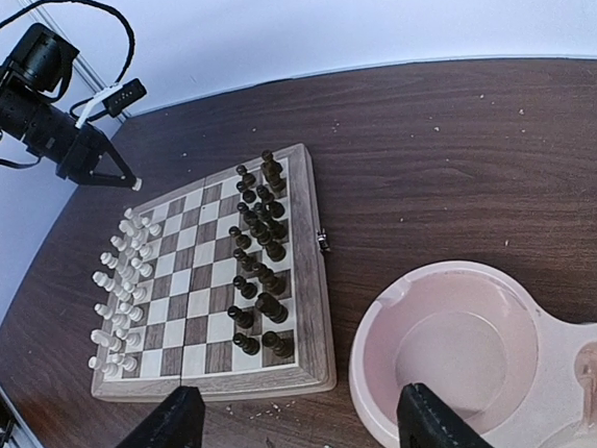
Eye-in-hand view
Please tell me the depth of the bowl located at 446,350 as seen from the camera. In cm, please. roughly 25 centimetres
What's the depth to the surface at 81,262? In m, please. roughly 0.53 metres
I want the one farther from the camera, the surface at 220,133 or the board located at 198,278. the surface at 220,133
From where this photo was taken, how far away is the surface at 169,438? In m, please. roughly 0.07 metres
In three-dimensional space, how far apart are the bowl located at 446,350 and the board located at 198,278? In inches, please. roughly 10 inches
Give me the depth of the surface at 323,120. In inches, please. roughly 19 inches
